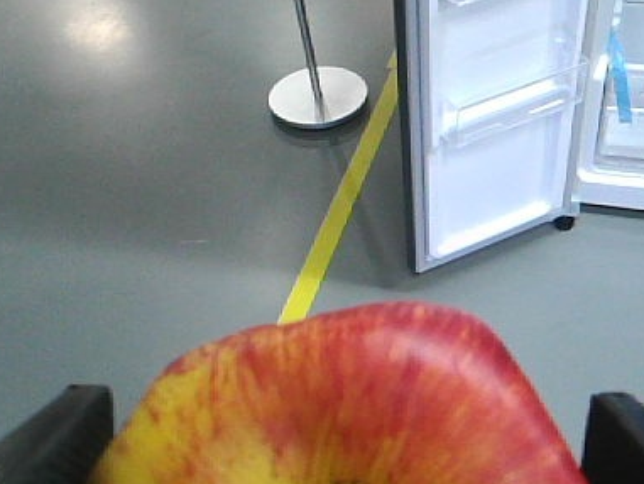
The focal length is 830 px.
Euclidean pixel (572, 153)–pixel (496, 305) (metres):
0.3
nearer to lens (pixel (98, 251) / pixel (572, 153)):
pixel (572, 153)
pixel (142, 263) distance from lens (metres):
1.9
camera range to pixel (496, 305) (metres):
1.7
range delta pixel (550, 285) minus pixel (413, 31) (metres):
0.4
spatial distance pixel (418, 131) to pixel (413, 31) (metres):
0.2
pixel (418, 131) depth (from camera) (metres):
1.4
pixel (142, 263)–pixel (550, 285) distance (metres):
0.9
